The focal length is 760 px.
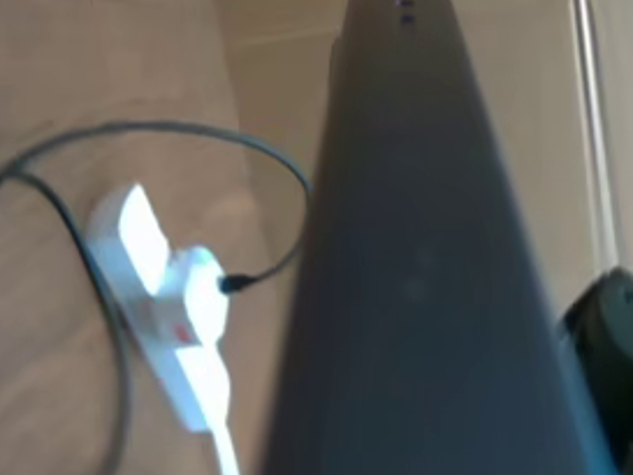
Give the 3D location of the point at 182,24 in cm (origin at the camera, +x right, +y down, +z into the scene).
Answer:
(-13.3, -21.4, 76.0)

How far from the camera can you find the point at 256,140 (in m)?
0.96

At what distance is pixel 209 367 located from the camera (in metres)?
0.59

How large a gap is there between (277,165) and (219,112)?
0.14 m

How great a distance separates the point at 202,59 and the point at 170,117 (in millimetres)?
163

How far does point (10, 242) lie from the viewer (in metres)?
0.40

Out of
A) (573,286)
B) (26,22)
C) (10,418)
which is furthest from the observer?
(573,286)

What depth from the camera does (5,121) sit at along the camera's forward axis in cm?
41.1

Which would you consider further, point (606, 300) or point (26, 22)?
point (26, 22)

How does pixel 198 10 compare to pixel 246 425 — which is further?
pixel 198 10

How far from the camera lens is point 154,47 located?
668mm

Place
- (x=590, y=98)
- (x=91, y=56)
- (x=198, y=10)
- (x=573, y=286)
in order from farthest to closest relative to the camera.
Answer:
(x=573, y=286)
(x=590, y=98)
(x=198, y=10)
(x=91, y=56)

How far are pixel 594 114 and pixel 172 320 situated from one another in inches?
25.34

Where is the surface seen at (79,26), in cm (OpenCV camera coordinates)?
(-15.9, -14.4, 52.2)

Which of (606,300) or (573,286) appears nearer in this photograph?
(606,300)

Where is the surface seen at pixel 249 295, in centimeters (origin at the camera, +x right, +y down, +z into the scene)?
(-7.3, 6.3, 85.6)

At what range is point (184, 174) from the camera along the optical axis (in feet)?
2.26

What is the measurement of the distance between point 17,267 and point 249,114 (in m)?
0.58

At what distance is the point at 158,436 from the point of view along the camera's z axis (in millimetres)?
542

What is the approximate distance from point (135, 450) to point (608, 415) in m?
0.35

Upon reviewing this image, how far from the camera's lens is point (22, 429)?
0.38 meters

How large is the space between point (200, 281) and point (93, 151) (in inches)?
4.36

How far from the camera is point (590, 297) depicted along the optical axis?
239 millimetres
